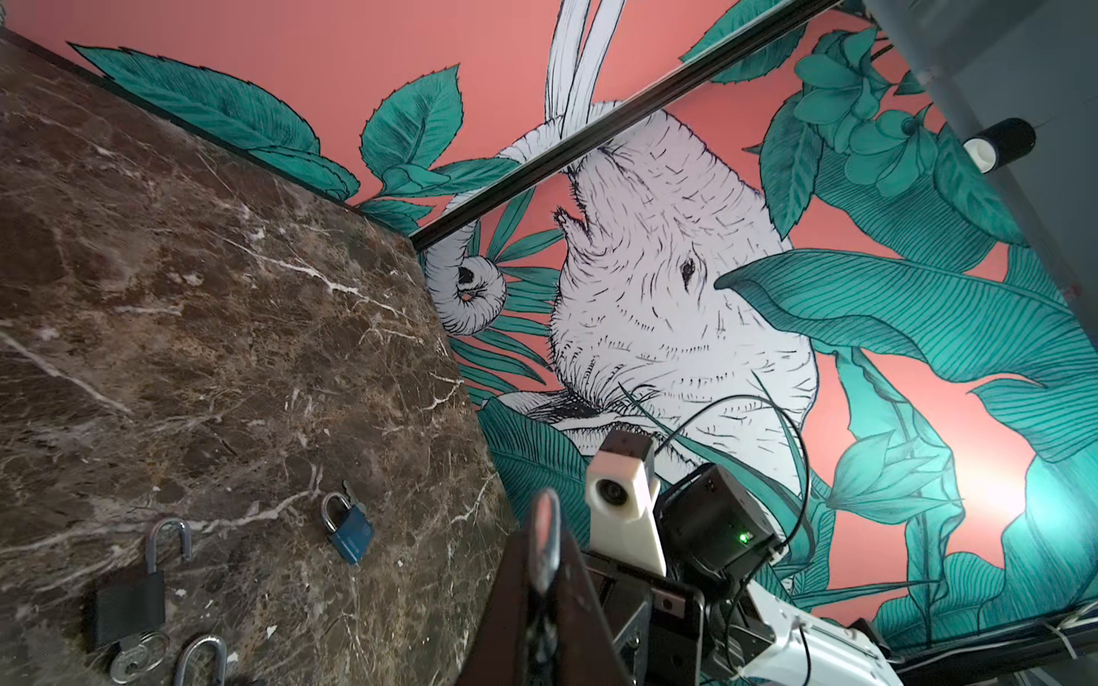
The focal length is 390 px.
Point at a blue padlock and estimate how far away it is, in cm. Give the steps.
Pixel: (352, 537)
Edge pixels: (324, 496), (365, 551)
Size in the image = √((365 − 324)² + (551 − 496)²) = 69 px
Actual size ≈ 6.3 cm
Depth = focal length × actual size ÷ size in the image = 390 × 6.3 ÷ 69 = 35.6 cm
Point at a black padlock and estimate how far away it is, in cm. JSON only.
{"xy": [127, 603], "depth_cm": 21.7}
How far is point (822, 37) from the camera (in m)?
0.691
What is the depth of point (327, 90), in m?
0.481
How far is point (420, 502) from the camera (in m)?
0.495
